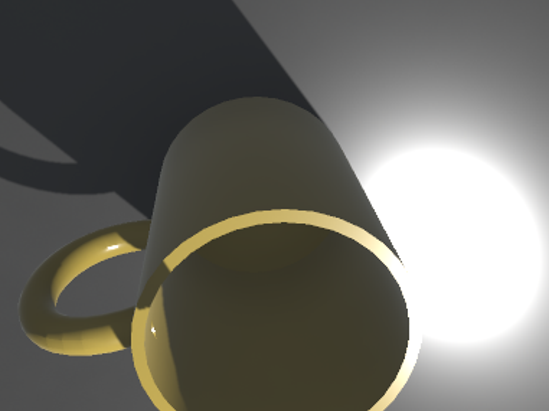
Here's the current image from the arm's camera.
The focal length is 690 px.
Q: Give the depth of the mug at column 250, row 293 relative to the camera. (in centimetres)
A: About 23.9 cm
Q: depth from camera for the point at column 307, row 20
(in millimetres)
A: About 224 mm
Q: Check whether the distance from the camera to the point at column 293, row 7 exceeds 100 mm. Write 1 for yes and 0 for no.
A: 1
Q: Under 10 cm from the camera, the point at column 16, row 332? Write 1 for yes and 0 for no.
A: 0
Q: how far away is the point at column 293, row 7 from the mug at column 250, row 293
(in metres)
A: About 0.096 m
